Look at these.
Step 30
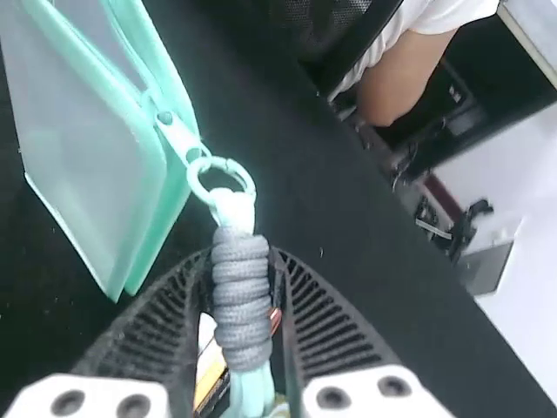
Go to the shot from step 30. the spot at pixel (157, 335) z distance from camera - 0.091 m
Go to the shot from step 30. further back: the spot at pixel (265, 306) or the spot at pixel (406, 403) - the spot at pixel (265, 306)
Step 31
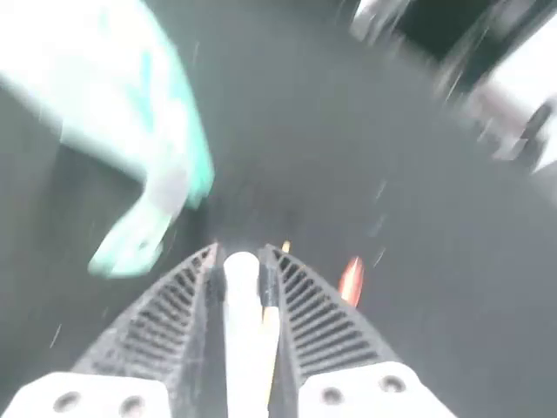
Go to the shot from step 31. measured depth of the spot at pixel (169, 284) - 0.106 m
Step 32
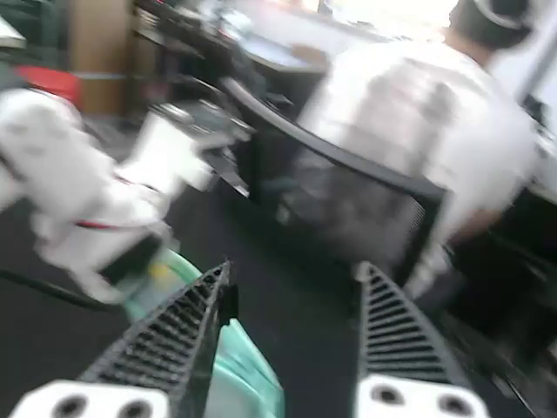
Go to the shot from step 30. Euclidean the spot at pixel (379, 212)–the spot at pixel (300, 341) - 0.411 m
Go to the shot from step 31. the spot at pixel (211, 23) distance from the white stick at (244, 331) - 0.360 m
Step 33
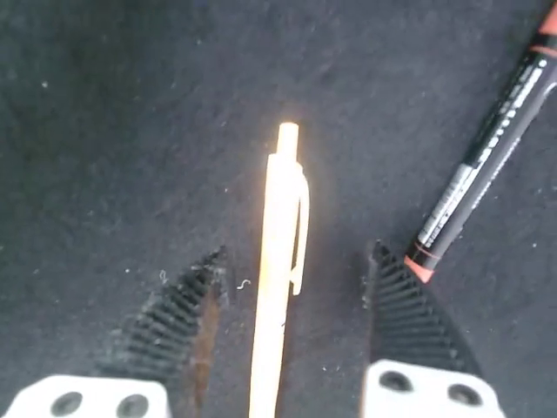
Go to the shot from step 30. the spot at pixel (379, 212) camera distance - 0.483 m
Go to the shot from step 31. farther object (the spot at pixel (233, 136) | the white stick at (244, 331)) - the spot at pixel (233, 136)
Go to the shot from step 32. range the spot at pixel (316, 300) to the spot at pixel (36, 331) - 0.309 m
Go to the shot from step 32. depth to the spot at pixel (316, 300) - 0.503 m
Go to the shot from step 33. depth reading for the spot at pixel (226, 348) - 0.156 m
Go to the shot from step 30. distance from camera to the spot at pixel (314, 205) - 0.435 m
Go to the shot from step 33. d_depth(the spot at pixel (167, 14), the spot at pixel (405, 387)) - 0.033 m
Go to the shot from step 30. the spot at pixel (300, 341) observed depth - 0.092 m
